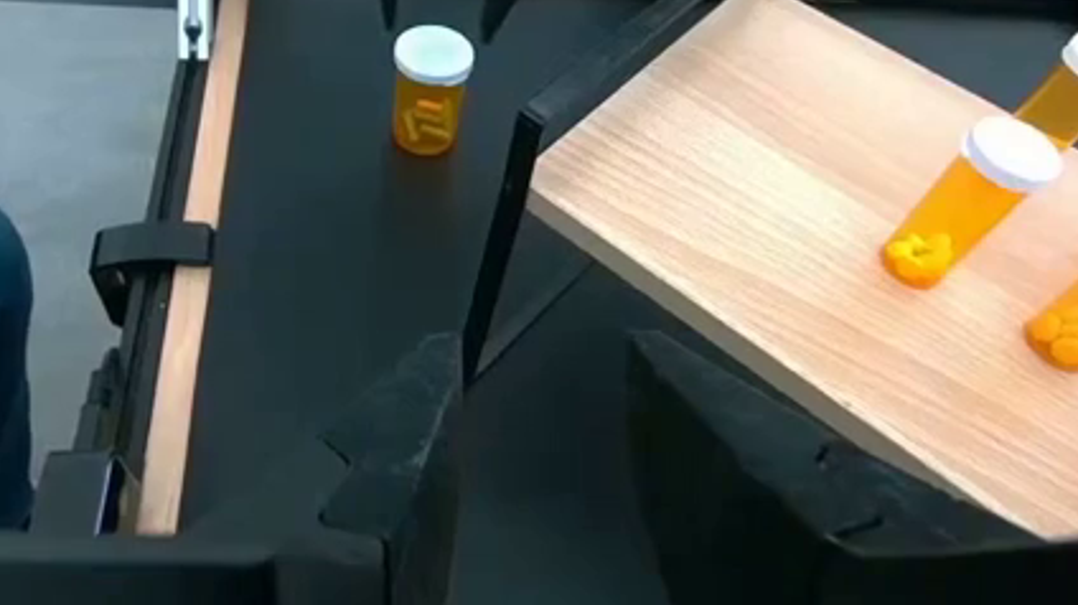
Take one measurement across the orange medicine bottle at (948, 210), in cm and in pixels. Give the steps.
True size ≈ 6.3 cm
Edges: (887, 265), (1039, 130)
Apparent size = sqrt((1039 - 887)^2 + (265 - 130)^2) = 203 px
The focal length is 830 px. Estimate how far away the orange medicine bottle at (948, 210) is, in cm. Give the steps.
Distance from the camera = focal length * true size / apparent size = 830 * 6.3 / 203 = 25.8 cm
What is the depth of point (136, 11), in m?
1.839
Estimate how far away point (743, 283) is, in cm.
28.0
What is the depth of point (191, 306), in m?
0.416
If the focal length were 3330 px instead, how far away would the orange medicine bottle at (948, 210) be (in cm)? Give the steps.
Distance from the camera = focal length * true size / apparent size = 3330 * 6.3 / 203 = 103.3 cm
